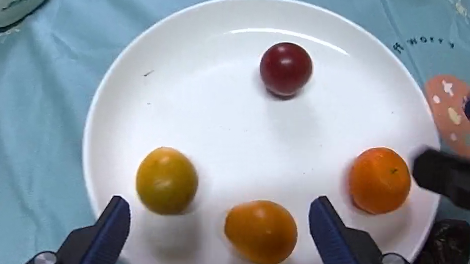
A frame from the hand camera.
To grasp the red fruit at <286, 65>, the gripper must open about 4 cm.
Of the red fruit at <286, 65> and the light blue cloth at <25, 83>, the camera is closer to the red fruit.
